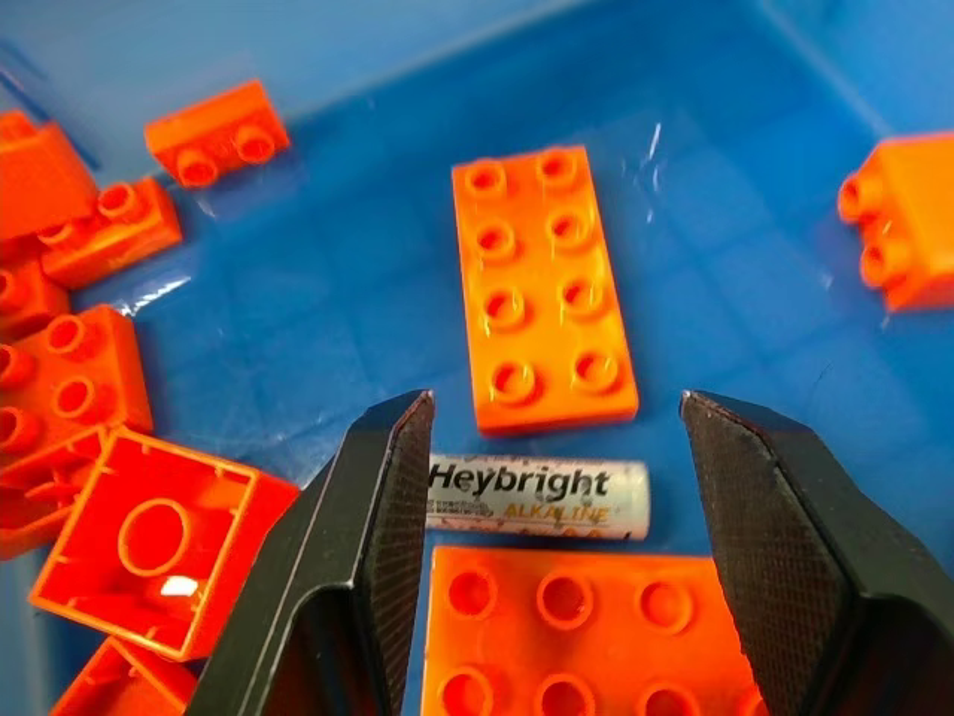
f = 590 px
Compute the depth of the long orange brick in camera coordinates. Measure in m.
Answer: roughly 0.127m
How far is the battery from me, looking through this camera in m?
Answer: roughly 0.111m
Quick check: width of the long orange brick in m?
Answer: roughly 0.033m
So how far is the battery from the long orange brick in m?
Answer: roughly 0.044m
